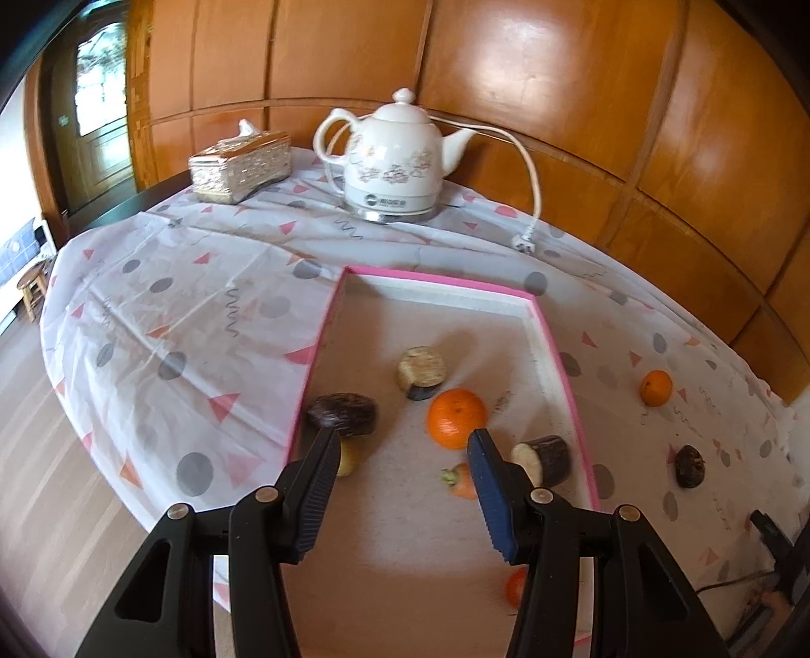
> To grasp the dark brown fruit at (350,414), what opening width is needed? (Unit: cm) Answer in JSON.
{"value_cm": 2.5}
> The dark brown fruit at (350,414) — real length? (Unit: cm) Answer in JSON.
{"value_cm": 4.0}
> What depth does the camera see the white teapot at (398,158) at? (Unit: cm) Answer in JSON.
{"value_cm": 34.9}
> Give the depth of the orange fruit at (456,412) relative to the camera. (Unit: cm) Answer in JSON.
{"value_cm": 18.1}
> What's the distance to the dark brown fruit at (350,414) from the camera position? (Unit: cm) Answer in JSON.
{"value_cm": 17.2}
